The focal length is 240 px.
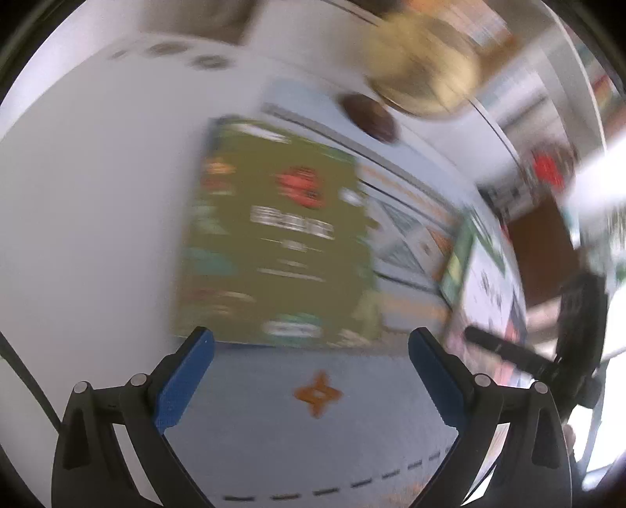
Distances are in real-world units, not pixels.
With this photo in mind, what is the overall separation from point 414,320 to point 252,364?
19.0 cm

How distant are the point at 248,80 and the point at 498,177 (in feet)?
2.402

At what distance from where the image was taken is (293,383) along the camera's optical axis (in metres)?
0.173

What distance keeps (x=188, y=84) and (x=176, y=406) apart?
367 mm

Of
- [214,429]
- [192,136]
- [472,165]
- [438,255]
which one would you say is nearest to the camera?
[214,429]

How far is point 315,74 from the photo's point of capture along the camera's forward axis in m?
0.390

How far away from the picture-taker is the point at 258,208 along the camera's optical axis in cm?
18.7

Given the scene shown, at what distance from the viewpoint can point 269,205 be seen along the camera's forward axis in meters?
0.193

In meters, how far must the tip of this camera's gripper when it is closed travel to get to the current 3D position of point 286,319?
0.037

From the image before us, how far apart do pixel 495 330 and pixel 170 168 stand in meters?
0.520

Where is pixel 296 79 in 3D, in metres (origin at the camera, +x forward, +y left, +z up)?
(0.348, 0.025, 0.330)

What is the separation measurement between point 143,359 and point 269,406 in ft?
0.330

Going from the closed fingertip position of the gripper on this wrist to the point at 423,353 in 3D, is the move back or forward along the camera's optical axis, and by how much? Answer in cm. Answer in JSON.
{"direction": "back", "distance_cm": 3.9}

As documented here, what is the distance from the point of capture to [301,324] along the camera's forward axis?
0.165 m

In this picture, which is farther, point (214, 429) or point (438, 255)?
point (438, 255)

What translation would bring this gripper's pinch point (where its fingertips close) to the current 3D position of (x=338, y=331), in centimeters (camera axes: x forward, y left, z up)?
(4.6, -2.1, -2.0)

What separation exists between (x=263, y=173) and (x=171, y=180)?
0.287ft

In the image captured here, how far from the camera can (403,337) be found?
24.1 centimetres

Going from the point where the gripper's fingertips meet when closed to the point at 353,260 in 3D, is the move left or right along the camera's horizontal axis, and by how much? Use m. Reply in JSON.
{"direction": "right", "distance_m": 0.038}

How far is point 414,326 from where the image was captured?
25.4cm

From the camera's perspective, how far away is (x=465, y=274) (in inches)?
12.60

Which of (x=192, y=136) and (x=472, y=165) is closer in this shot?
(x=192, y=136)

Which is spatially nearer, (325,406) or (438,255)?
(325,406)

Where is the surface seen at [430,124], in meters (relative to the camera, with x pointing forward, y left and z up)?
(0.468, -0.295, 0.333)

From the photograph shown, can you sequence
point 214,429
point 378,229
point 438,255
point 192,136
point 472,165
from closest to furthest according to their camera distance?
point 214,429 → point 192,136 → point 378,229 → point 438,255 → point 472,165

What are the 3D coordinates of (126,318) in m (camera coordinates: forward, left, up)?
(0.133, 0.134, -0.042)

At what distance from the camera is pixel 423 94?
25.8 cm
